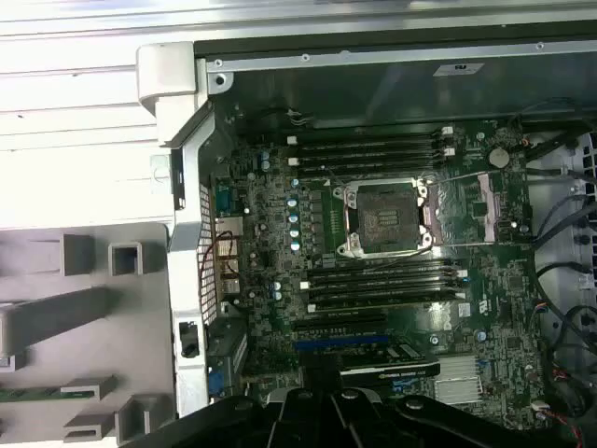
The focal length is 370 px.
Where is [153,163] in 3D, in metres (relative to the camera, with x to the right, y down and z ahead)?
(-0.088, -0.039, 0.222)

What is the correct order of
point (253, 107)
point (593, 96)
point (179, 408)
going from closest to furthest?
point (179, 408), point (253, 107), point (593, 96)

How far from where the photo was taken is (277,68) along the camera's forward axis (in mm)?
212

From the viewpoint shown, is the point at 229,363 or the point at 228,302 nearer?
the point at 229,363

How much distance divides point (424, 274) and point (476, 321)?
0.07m

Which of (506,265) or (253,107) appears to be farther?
(506,265)

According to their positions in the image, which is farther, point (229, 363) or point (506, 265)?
point (506, 265)

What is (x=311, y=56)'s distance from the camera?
212 millimetres

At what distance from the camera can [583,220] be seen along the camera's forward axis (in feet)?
1.21

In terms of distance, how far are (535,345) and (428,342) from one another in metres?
0.11

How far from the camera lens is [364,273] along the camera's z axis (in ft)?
1.17

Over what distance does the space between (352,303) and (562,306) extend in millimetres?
220

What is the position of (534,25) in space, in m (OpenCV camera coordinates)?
(0.139, -0.120, 0.215)

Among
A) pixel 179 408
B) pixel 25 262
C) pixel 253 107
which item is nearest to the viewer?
pixel 179 408

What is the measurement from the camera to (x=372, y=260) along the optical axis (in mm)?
357

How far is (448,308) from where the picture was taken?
35.8cm

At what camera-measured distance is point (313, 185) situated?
0.36 m

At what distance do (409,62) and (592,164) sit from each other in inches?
10.74

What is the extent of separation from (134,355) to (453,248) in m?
0.33

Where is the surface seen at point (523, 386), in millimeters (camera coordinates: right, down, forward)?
(221, 155, 357)

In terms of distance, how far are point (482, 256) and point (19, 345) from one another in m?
0.39

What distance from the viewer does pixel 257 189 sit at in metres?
0.36

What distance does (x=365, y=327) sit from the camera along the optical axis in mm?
354
